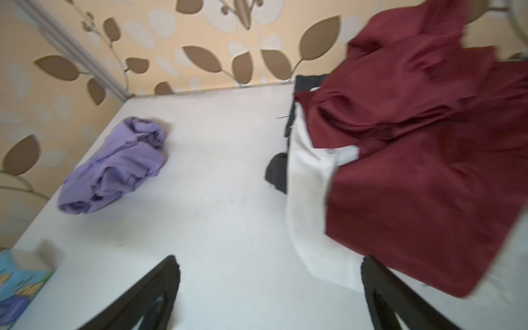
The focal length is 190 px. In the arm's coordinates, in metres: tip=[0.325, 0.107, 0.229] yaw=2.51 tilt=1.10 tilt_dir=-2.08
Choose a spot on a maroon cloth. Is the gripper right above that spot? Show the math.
Maroon cloth: at (422, 100)
Where the gripper would land: (302, 287)
Error right in the picture ≈ 0.147 m
Error up in the picture ≈ 0.135 m
Picture right, in the arm's axes = (cos(yaw), sin(yaw)) = (cos(2.51), sin(2.51)) = (-0.807, 0.590)
Picture up, in the arm's axes = (-sin(yaw), cos(yaw)) = (-0.590, -0.807)
Move = error right × picture right + error up × picture up = 0.147 × (-0.807, 0.590) + 0.135 × (-0.590, -0.807) = (-0.198, -0.022) m
Goal = tip + move = (0.325, 0.107) + (-0.198, -0.022) = (0.127, 0.085) m
Length of the move = √((-0.198)² + (-0.022)²) = 0.199 m
Lined up (within 0.02 m)? 0.199 ≥ 0.02, so no
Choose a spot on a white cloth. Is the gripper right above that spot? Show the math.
White cloth: at (332, 263)
Where the gripper would land: (302, 287)
Error right in the picture ≈ 0.045 m
Error up in the picture ≈ 0.021 m
Picture right, in the arm's axes = (cos(yaw), sin(yaw)) = (cos(2.51), sin(2.51)) = (-0.807, 0.590)
Picture up, in the arm's axes = (-sin(yaw), cos(yaw)) = (-0.590, -0.807)
Move = error right × picture right + error up × picture up = 0.045 × (-0.807, 0.590) + 0.021 × (-0.590, -0.807) = (-0.049, 0.010) m
Goal = tip + move = (0.325, 0.107) + (-0.049, 0.010) = (0.276, 0.117) m
Length of the move = √((-0.049)² + 0.010²) = 0.050 m
Lined up (within 0.02 m)? 0.050 ≥ 0.02, so no
